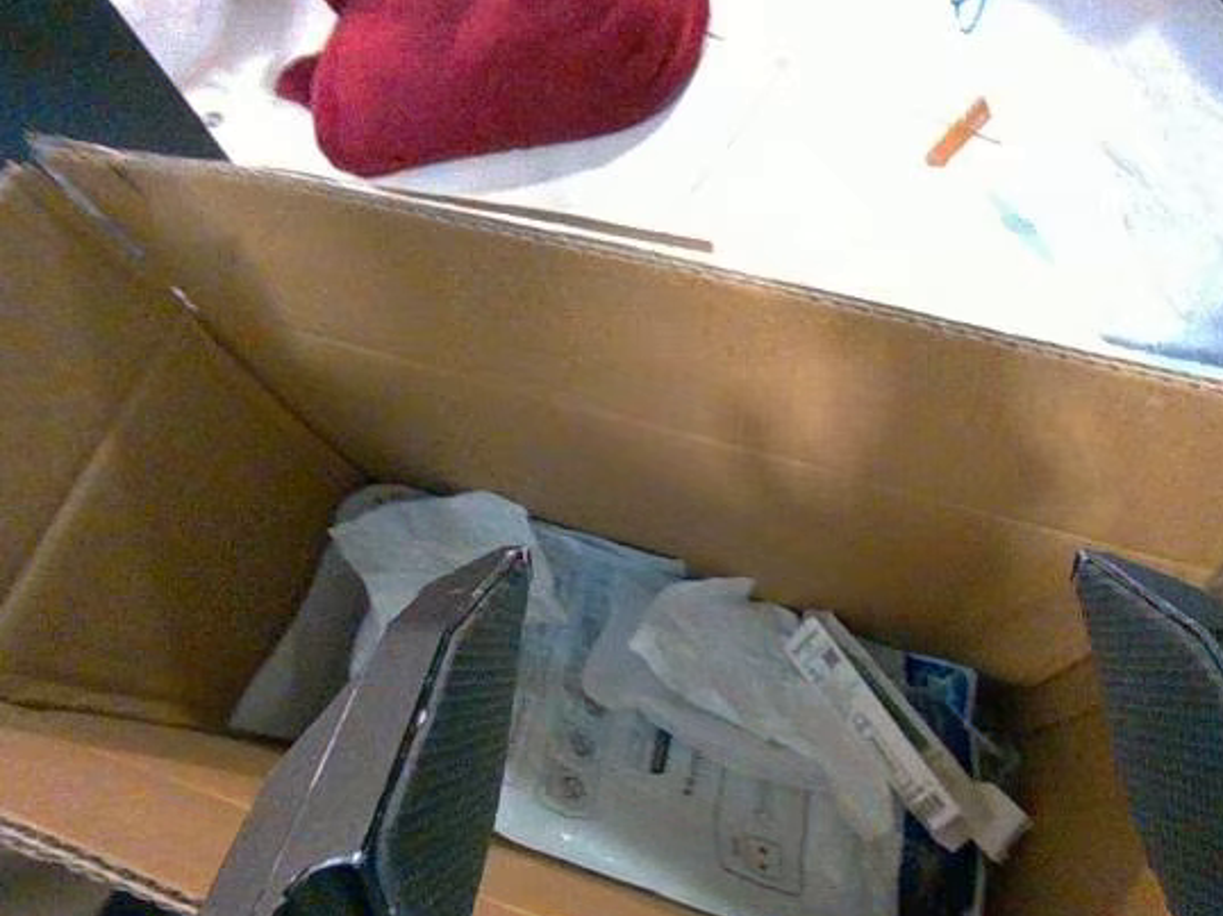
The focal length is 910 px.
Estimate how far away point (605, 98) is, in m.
0.826
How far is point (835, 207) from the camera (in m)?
0.826
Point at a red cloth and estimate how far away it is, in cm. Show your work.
Position in the image: (487, 37)
Edge pixels: (326, 48), (699, 48)
Size in pixels = 699 - 326 = 373 px
True size: about 33.4 cm
Depth = focal length * true size / size in pixels = 910 * 33.4 / 373 = 81.5 cm
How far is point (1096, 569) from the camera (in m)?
0.110
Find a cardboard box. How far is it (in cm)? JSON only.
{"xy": [239, 344], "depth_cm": 40.0}
